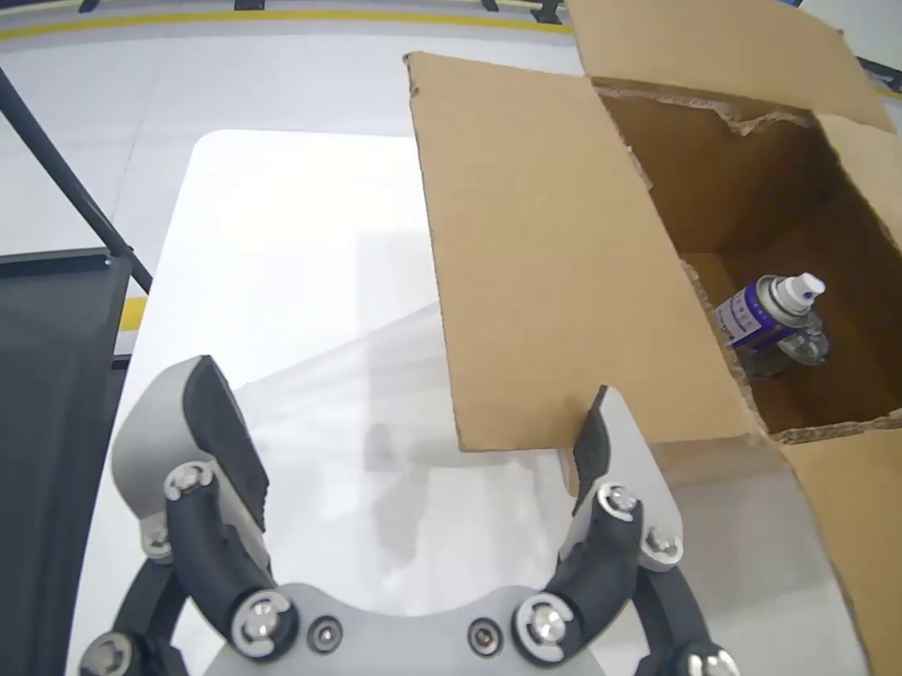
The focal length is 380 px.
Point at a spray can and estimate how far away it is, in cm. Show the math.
Pixel: (772, 307)
Edges: (758, 280), (789, 335)
Apparent span = √((789 − 758)² + (335 − 280)²) = 63 px
True span ≈ 4.4 cm
Depth = focal length × true span / apparent span = 380 × 4.4 / 63 = 26.5 cm
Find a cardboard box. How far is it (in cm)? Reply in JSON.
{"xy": [722, 146], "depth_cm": 28.1}
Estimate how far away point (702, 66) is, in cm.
24.6
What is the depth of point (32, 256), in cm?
54.8
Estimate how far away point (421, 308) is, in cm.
34.2
